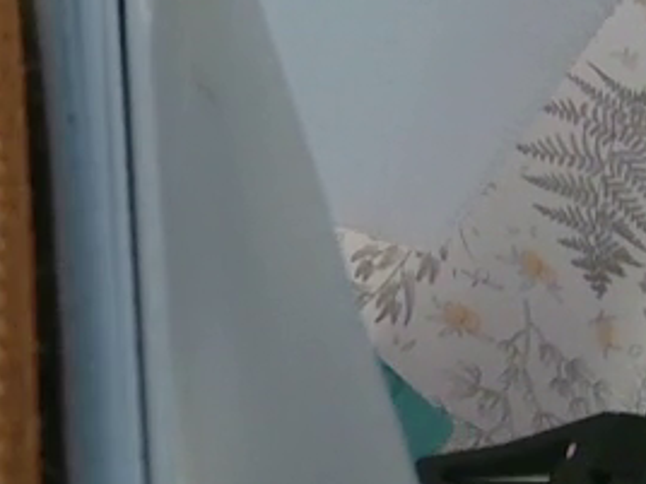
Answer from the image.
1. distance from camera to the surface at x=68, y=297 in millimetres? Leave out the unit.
71
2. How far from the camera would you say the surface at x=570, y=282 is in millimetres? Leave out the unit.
535
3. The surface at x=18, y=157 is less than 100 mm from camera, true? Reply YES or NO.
YES
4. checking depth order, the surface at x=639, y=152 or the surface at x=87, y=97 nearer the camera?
surface at x=87, y=97
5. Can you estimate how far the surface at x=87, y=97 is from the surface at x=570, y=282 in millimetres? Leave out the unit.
478
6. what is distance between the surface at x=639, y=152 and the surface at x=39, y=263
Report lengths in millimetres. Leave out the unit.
570
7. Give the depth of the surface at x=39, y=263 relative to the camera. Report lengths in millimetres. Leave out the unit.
72
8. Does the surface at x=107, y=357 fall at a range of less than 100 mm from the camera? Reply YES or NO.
YES
